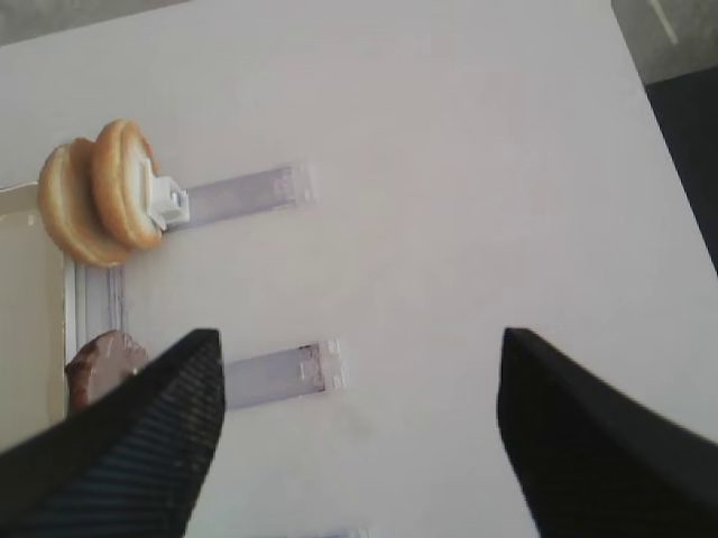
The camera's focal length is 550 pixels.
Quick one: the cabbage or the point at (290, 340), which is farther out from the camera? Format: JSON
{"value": null}
Estimate depth: the point at (46, 372). (Unit: inches) Round it. Format: JSON
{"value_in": 17}
